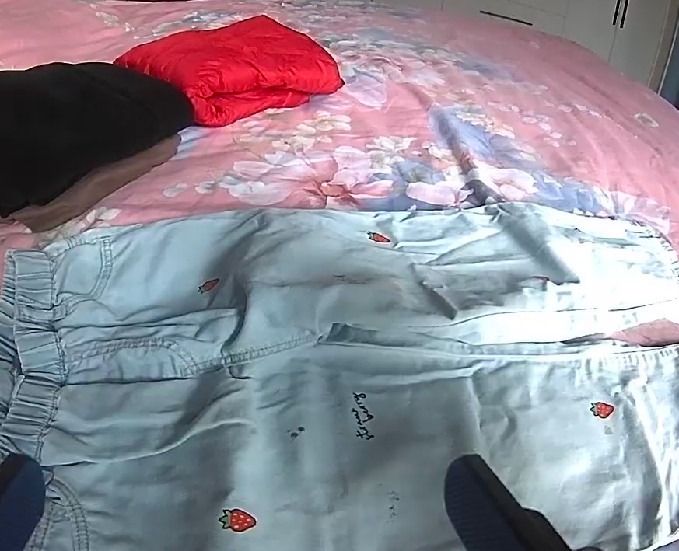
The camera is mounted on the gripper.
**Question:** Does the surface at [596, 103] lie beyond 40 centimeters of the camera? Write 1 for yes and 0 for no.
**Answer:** 1

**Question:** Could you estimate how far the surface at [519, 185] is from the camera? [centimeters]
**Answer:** Looks like 52.1 centimeters.

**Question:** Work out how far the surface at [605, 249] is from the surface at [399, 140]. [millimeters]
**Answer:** Around 275 millimeters, point to point.

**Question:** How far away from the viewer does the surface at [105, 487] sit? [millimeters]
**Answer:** That's 223 millimeters.

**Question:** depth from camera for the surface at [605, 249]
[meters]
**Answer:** Maybe 0.439 meters.

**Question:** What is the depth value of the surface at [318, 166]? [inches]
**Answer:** Estimated at 19.9 inches.

